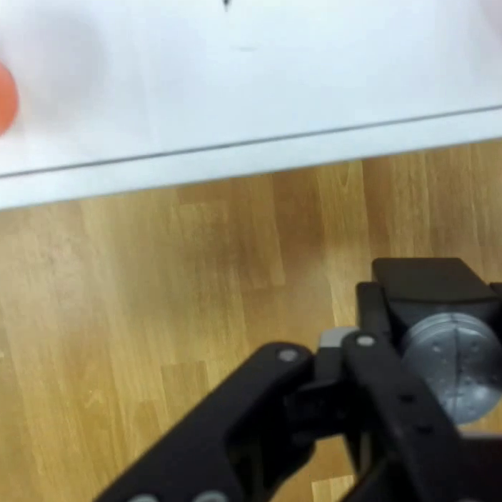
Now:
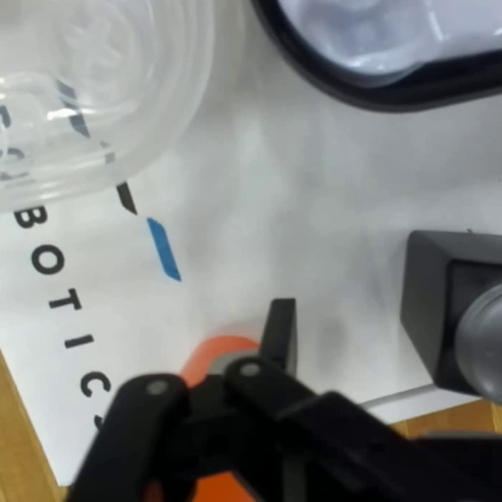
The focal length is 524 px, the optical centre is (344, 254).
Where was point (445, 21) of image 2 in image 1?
out of view
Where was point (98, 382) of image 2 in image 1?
out of view
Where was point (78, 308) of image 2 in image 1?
out of view
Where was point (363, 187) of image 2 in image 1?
out of view
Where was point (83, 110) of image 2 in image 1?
out of view
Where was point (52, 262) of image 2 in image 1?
out of view
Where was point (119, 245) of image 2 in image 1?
out of view
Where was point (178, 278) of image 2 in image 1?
out of view
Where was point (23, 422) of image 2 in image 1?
out of view
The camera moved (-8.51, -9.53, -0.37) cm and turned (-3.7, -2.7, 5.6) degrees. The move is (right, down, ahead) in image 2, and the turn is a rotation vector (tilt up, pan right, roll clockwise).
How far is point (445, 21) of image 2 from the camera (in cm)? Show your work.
Same point in image 1: out of view, so can't triangulate
Estimated depth ≈ 12.5 cm
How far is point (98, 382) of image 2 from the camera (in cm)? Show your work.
Same point in image 1: out of view, so can't triangulate
Estimated depth ≈ 18.8 cm
